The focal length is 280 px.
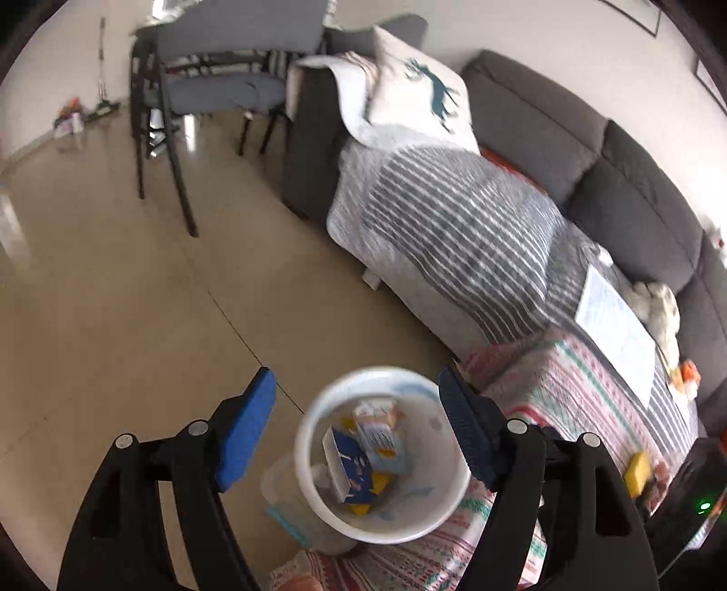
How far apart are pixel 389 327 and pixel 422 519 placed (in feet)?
1.679

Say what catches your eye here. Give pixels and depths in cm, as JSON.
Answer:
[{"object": "yellow scrap", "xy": [380, 479], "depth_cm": 32.6}, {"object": "floor", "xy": [136, 295], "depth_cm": 56.4}, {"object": "blue box", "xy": [348, 473], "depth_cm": 29.0}, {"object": "pale carton", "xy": [384, 436], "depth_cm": 31.0}]

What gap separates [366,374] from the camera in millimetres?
277

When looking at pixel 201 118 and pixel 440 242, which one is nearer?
pixel 440 242

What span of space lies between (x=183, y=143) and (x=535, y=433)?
1.608m

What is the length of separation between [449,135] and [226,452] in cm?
79.6

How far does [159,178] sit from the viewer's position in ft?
2.812

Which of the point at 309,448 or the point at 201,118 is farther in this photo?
the point at 201,118

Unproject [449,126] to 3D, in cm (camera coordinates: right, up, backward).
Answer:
(24.8, 47.1, -62.2)

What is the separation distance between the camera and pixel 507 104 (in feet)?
2.195

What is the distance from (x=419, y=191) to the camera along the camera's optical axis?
0.518 meters

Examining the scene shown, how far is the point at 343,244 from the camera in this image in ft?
2.382

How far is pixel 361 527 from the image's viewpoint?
8.33 inches

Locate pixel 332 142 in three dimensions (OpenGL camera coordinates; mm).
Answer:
(-60, 385, -600)

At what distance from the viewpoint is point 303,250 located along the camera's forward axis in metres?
0.790

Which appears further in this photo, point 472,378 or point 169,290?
point 169,290

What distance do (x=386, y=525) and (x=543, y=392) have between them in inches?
10.53

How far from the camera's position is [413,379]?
293mm
